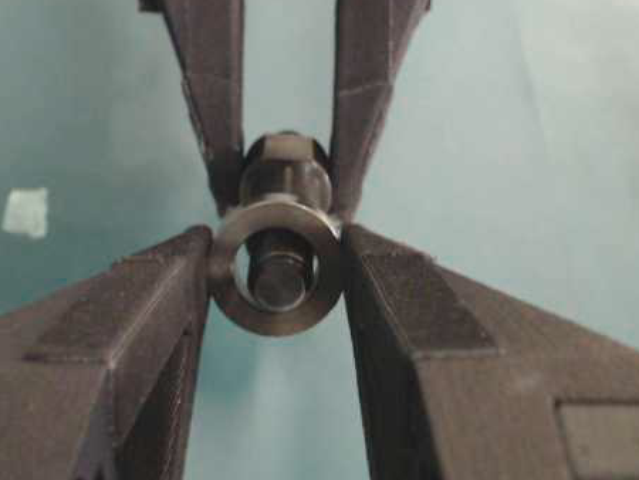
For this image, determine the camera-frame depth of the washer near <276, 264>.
15.7 cm
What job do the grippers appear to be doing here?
Fitting a metal ring onto a bolt-like part
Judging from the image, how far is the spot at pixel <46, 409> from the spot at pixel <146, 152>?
18.2 cm
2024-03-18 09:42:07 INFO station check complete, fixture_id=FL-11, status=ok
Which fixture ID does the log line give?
The log line gives the fixture ID as FL-11.
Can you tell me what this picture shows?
Two pairs of dark gripper fingers hold a metal ring and a bolt-like metal part lined up with each other above a pale blue-green surface.
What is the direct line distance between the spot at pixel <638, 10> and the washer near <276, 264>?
29.5 cm
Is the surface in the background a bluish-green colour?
Yes, it is.
